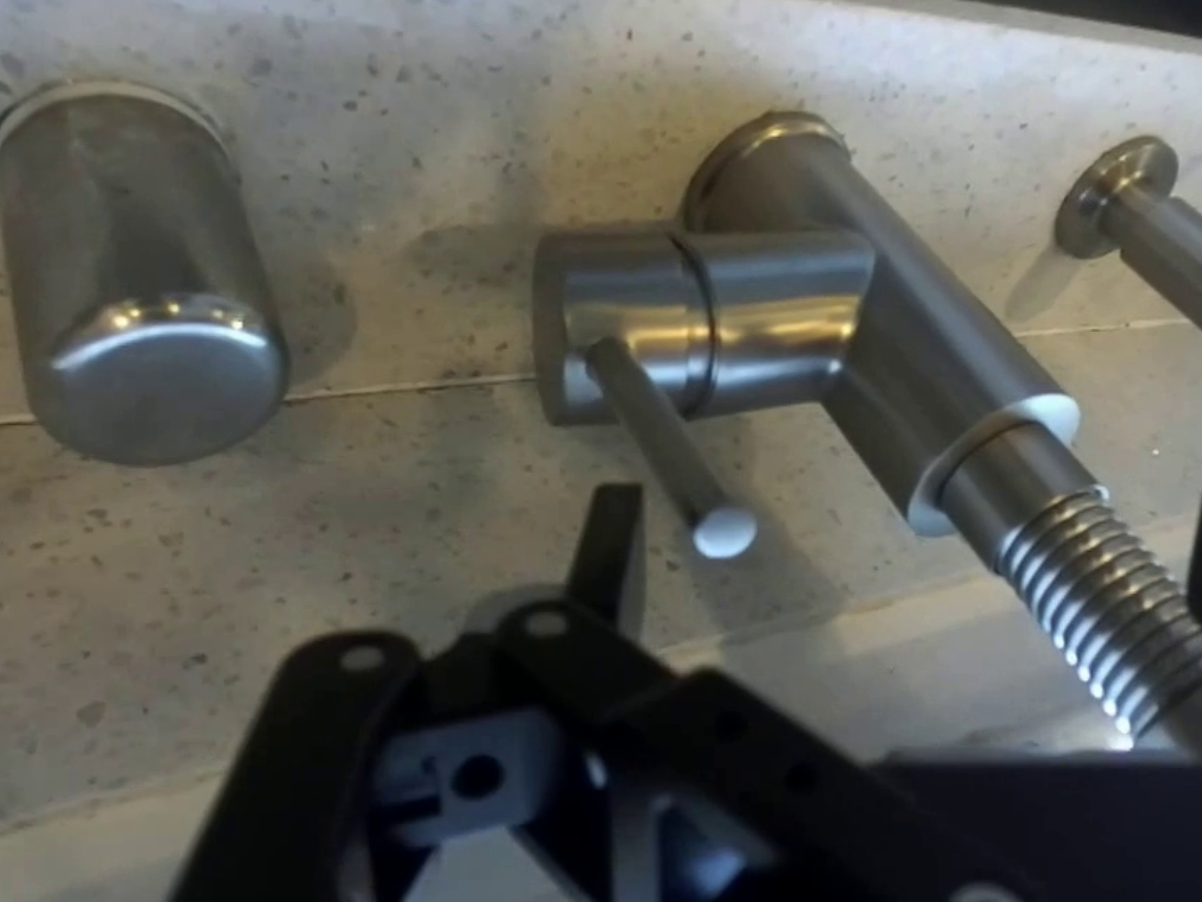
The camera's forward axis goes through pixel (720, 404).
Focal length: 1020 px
How many mm is the soap pump from the camera along each axis? The axes are x right, y down, z forward; give signed x, y, z. (157, -58, 362)
xyz of the lever relative to the camera, in mm, axes x right, y down, z forward. (-10, 8, 174)
